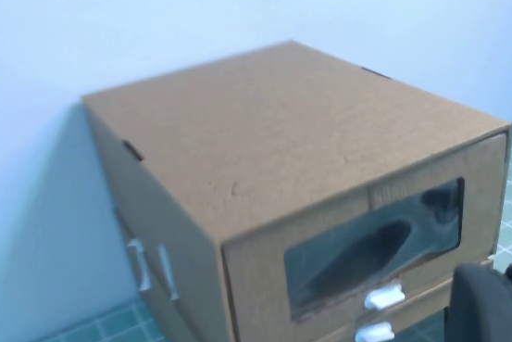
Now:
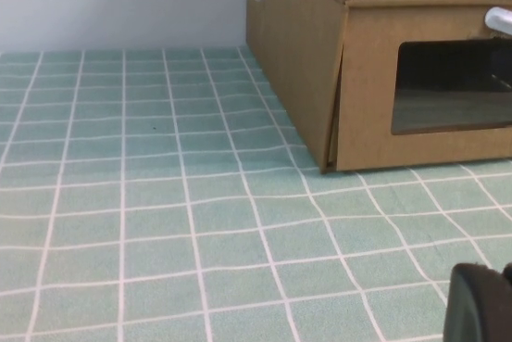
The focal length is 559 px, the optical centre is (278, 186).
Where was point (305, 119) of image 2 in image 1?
out of view
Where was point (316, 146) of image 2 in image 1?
out of view
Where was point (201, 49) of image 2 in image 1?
[98, 322]
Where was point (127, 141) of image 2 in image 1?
out of view
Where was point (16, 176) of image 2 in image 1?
out of view
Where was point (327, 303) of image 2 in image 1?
out of view
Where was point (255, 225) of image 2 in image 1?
out of view
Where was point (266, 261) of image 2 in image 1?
out of view
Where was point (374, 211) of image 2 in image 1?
out of view
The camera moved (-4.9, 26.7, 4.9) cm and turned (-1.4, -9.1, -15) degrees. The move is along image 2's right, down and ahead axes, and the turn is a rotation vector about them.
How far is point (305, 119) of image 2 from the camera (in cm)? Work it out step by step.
In image 1: out of view, so can't triangulate
Estimated depth ≈ 48.4 cm
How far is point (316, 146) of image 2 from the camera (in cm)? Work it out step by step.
In image 1: out of view, so can't triangulate
Estimated depth ≈ 46.0 cm
